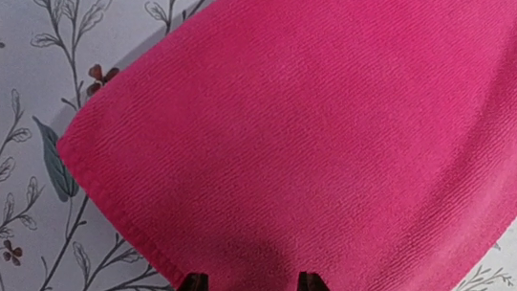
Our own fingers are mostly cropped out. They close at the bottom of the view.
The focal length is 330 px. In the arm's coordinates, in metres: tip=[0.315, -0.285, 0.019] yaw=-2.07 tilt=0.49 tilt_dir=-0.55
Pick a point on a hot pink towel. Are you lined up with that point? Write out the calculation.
Hot pink towel: pixel (349, 122)
Where the gripper would land: (252, 275)
Gap right in the image ≈ 0.032 m
Gap up in the image ≈ 0.052 m
Image right, in the arm's axes = (cos(yaw), sin(yaw)) = (cos(-2.07), sin(-2.07)) = (-0.479, -0.878)
Image up, in the arm's axes = (-sin(yaw), cos(yaw)) = (0.878, -0.479)
Move = gap right × image right + gap up × image up = 0.032 × (-0.479, -0.878) + 0.052 × (0.878, -0.479) = (0.030, -0.053) m
Target = tip + move = (0.315, -0.285) + (0.030, -0.053) = (0.345, -0.338) m
Distance to move = √(0.030² + (-0.053)²) = 0.061 m
Lined up (within 0.02 m)? 0.061 ≥ 0.02, so no
